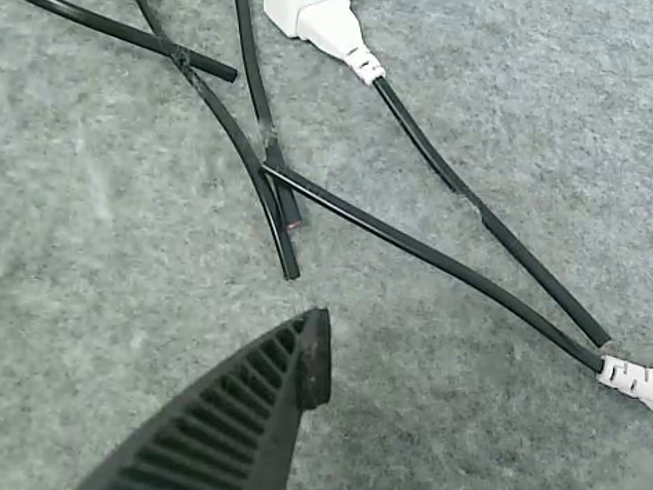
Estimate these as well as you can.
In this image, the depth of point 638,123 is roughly 10.4 in.
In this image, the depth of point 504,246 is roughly 8.7 in.
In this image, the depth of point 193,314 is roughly 7.6 in.
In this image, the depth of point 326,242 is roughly 8.3 in.
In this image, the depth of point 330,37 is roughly 9.5 in.
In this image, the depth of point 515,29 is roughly 11.0 in.
